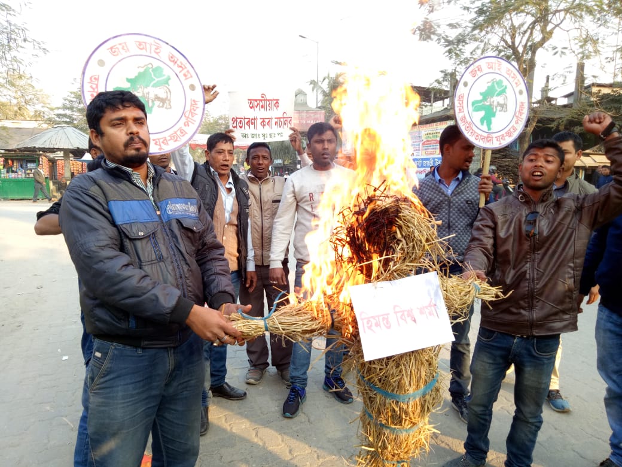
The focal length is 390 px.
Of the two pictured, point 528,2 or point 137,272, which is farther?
point 528,2

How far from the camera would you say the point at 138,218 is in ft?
6.39

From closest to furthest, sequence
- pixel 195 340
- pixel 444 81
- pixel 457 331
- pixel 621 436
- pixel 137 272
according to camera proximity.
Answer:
pixel 137 272
pixel 195 340
pixel 621 436
pixel 457 331
pixel 444 81

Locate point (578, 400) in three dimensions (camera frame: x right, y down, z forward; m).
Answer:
(2.63, 1.64, 3.83)

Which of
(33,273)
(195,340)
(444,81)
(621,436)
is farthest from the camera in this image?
(444,81)

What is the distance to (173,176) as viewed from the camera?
7.43 ft

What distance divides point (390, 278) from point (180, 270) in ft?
3.53

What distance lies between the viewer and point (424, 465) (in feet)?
9.80

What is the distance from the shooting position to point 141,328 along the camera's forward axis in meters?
1.88

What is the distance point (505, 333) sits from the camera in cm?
265

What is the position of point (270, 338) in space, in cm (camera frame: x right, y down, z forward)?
(-50, 129, 481)

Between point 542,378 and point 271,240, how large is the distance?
8.88 feet

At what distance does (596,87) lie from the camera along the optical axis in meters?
15.7

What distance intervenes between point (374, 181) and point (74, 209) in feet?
4.96

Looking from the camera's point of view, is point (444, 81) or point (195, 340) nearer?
point (195, 340)

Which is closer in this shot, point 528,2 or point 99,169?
point 99,169

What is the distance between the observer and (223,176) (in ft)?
13.3

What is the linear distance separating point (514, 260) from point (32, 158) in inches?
1387

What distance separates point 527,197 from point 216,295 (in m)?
2.16

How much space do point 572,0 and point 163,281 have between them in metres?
16.9

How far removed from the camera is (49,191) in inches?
1000

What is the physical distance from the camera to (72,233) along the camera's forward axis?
1.82 metres

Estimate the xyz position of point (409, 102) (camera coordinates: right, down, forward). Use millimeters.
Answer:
(673, -898, 2672)
